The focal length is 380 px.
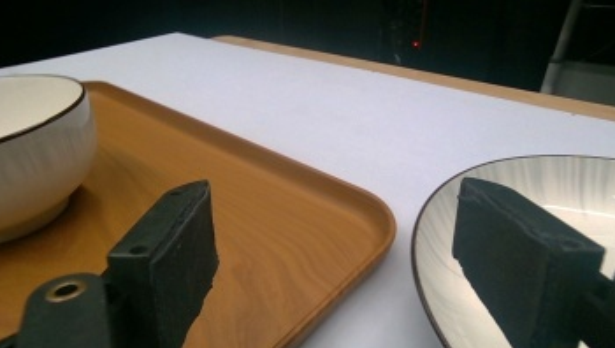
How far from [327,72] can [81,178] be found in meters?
0.300

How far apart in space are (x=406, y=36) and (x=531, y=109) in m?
1.834

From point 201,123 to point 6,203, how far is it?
143 millimetres

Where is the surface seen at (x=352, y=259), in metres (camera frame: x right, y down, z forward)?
(0.021, 0.040, 0.178)

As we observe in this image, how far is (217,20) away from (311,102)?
44.64 inches

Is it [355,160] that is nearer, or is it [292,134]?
[355,160]

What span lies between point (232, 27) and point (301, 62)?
40.97 inches

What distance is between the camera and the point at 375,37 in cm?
161.0

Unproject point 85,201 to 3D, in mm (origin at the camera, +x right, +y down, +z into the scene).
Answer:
(-133, 16, 226)

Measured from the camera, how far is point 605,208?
186 mm

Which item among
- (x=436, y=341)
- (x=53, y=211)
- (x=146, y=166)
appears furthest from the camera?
(x=146, y=166)

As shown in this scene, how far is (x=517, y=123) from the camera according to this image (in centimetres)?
30.9

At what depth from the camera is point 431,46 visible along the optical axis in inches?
75.45

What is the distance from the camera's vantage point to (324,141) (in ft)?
0.962

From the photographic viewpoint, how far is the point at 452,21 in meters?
1.747

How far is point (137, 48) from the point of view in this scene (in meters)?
0.581

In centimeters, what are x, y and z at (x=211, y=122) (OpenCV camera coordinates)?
(-8.3, -4.5, 33.1)

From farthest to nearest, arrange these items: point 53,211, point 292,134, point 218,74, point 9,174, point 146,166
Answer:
point 218,74, point 292,134, point 146,166, point 53,211, point 9,174

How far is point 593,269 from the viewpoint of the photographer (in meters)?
0.064

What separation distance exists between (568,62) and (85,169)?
1.692 m

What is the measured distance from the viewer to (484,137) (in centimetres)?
29.0

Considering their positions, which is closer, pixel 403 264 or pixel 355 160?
pixel 403 264

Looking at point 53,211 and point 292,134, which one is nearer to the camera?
point 53,211
